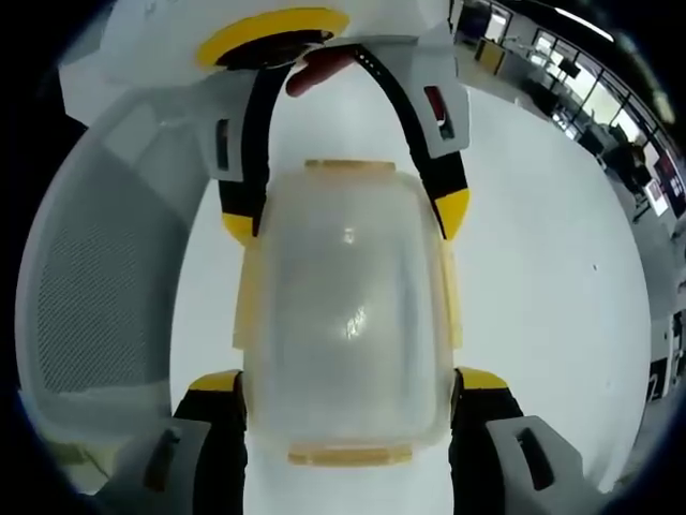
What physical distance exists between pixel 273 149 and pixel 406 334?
0.26m

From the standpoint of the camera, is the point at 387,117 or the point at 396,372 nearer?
the point at 396,372

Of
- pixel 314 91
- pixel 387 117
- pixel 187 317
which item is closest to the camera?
pixel 187 317

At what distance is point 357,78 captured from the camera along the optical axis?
34.1 centimetres

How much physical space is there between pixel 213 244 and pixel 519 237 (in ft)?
1.14

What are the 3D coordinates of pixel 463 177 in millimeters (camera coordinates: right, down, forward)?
(58, -43, 95)

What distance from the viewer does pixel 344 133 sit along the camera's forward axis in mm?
264

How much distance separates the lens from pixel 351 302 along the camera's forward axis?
16.9 centimetres

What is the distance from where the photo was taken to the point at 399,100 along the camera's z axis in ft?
0.23

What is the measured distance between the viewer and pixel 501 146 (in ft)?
0.93

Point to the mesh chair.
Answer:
[102,279]

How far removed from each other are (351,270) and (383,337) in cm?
5.7

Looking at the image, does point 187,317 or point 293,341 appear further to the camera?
point 187,317

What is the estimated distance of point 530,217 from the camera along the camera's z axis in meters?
0.23

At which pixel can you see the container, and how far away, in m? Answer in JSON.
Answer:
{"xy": [345, 306], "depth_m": 0.168}

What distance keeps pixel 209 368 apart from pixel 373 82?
514mm

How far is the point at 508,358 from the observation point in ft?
0.55

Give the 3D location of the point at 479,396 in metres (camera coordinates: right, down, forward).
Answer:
(0.058, 0.057, 0.074)

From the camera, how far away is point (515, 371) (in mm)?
163
